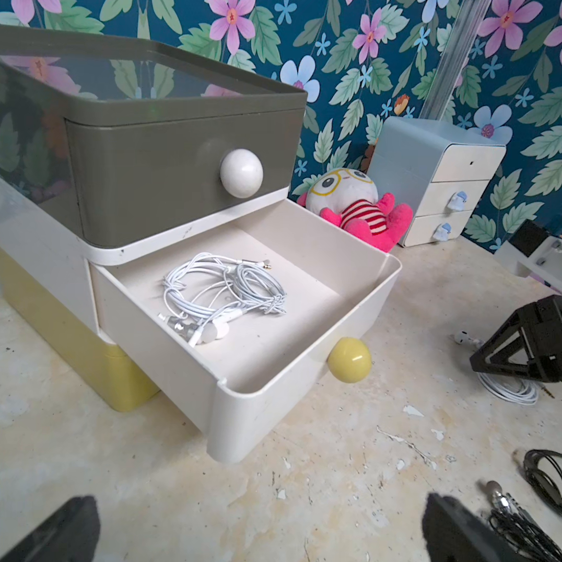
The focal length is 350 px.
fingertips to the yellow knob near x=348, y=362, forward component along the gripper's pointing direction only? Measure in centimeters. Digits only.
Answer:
12.2
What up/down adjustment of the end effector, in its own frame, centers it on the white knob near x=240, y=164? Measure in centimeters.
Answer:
6.7 up
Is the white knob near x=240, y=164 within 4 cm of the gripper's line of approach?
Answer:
No
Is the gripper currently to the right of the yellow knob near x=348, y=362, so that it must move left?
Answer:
No
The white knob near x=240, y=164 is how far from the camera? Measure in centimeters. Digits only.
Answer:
22.3
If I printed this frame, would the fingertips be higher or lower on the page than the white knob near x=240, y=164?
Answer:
Lower
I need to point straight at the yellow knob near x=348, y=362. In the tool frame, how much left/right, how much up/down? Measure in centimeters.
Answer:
5.1 right, 3.7 down
